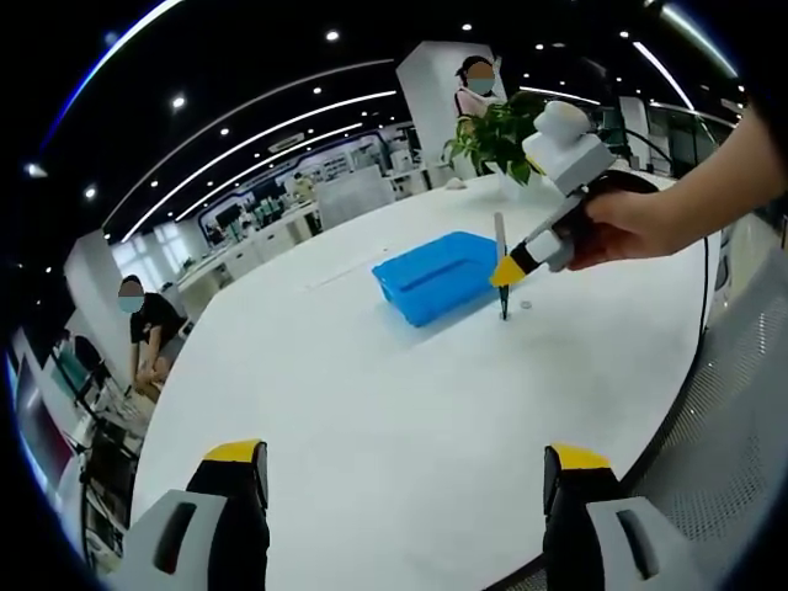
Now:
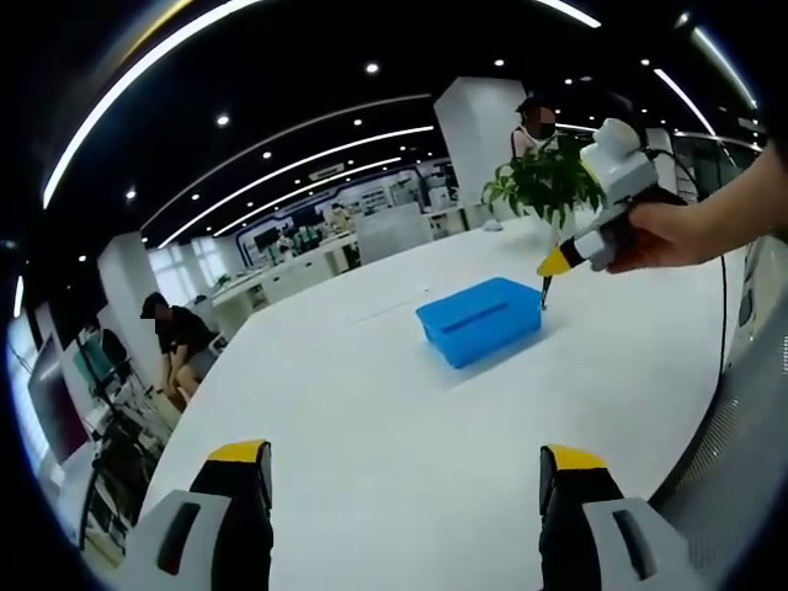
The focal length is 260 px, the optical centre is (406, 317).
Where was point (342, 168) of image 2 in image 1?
[302, 137]
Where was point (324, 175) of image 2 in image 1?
[284, 146]
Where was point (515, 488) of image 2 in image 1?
[485, 454]
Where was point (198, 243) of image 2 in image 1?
[161, 230]
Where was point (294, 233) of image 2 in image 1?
[256, 207]
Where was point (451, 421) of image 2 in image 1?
[413, 384]
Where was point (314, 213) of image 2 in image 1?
[275, 185]
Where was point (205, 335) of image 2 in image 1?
[175, 322]
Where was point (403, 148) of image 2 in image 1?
[364, 113]
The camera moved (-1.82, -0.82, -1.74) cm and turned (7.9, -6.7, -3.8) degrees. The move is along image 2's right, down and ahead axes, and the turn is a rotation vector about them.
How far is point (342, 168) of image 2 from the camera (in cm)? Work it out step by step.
In image 1: (302, 137)
Lens distortion: too large to triangulate
Depth ~ 428.5 cm
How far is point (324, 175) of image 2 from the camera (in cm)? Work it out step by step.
In image 1: (284, 146)
Lens distortion: too large to triangulate
Depth ~ 427.4 cm
